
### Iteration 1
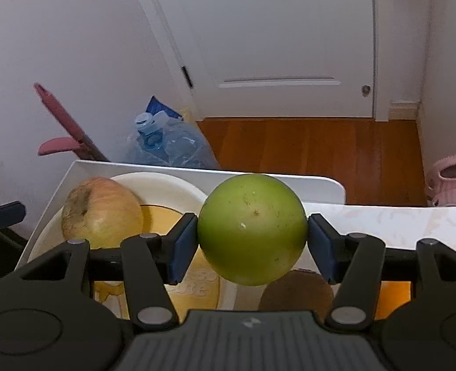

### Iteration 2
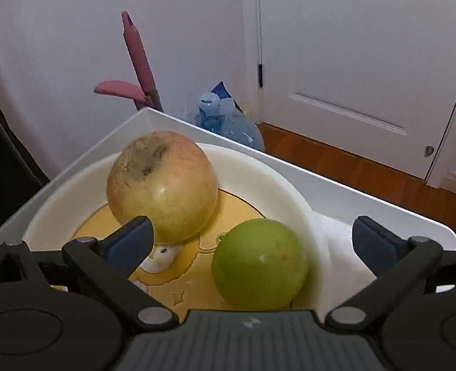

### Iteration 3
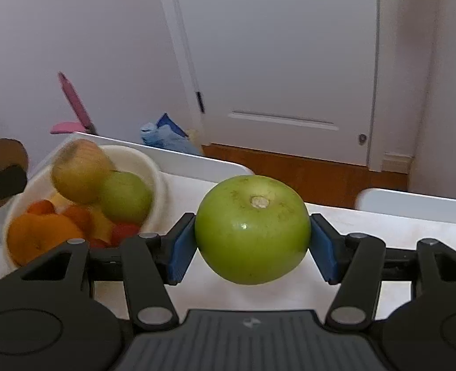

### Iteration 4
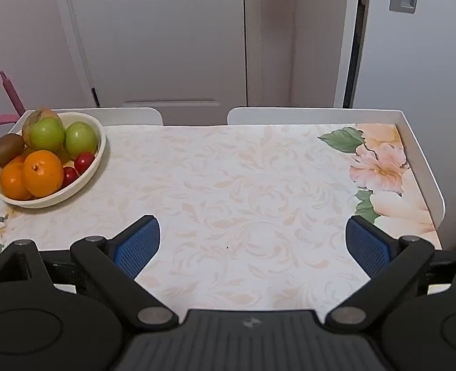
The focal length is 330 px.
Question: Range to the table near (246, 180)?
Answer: That's 441 millimeters.

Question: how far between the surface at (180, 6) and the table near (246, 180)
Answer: Just about 1047 millimeters.

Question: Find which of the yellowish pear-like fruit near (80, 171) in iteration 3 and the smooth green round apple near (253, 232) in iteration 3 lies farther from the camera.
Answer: The yellowish pear-like fruit, I'd say.

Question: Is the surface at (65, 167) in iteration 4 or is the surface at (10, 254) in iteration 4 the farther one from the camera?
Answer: The more distant is the surface at (65, 167) in iteration 4.

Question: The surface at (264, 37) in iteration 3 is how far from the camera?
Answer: Around 1129 millimeters.

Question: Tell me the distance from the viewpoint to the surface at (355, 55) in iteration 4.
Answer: Around 491 millimeters.

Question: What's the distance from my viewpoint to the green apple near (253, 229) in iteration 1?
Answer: 123 millimeters or so.

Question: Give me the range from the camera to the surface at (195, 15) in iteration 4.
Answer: Maybe 1202 millimeters.

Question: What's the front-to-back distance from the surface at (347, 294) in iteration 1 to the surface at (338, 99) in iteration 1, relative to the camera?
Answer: 1185 millimeters.

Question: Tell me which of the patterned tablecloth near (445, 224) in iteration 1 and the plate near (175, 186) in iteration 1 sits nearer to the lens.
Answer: The closer one is the patterned tablecloth.

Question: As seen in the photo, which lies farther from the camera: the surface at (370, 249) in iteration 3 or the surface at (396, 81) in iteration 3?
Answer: The surface at (396, 81) in iteration 3, it's more distant.

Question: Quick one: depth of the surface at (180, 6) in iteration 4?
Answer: Approximately 1178 millimeters.

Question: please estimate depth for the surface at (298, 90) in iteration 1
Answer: Maybe 1269 millimeters.

